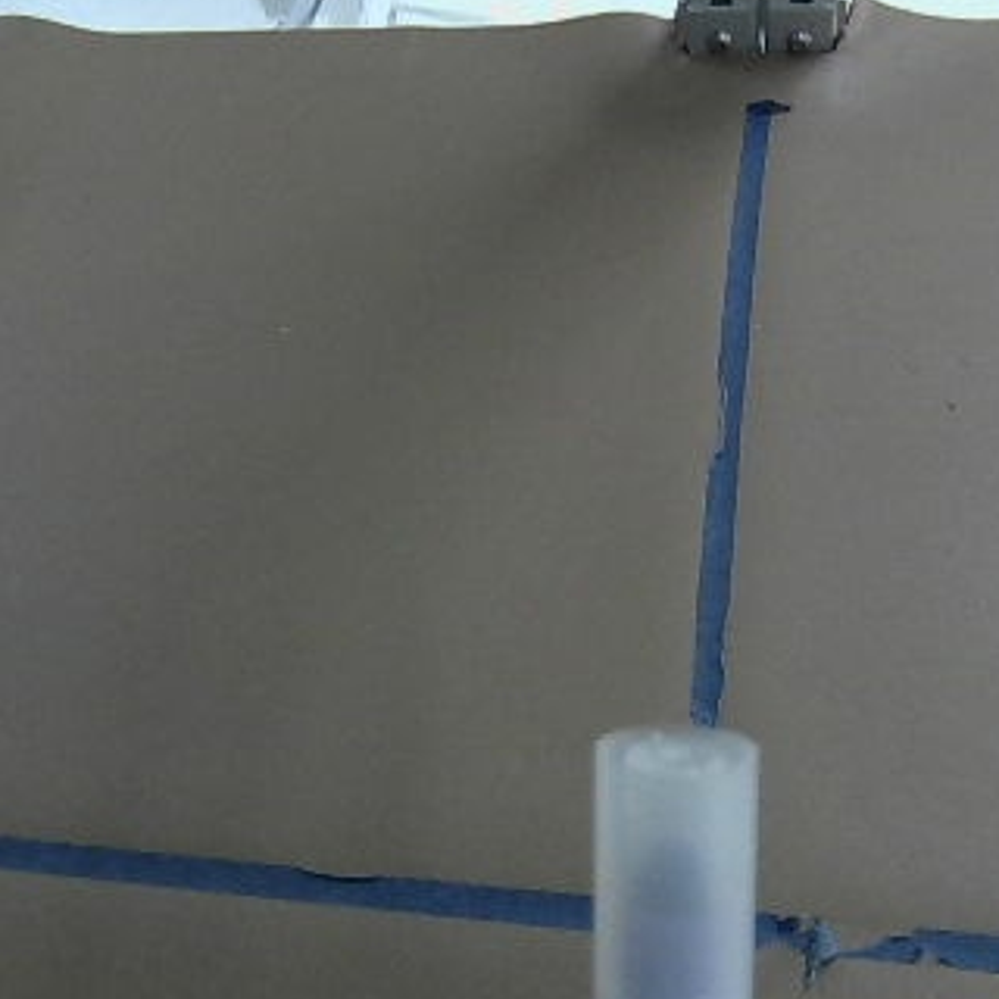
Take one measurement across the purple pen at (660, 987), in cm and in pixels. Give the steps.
Real size ≈ 1.5 cm
Edge pixels: (593, 986), (749, 989)
Size in pixels = √((749 - 593)² + (989 - 986)²) = 156 px
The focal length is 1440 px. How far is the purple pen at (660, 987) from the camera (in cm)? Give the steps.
Depth = focal length × real size / size in pixels = 1440 × 1.5 / 156 = 13.8 cm
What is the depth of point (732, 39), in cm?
59.8
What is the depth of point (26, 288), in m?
0.579
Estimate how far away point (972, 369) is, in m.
0.492
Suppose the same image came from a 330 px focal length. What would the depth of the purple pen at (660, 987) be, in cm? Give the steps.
Depth = focal length × real size / size in pixels = 330 × 1.5 / 156 = 3.2 cm
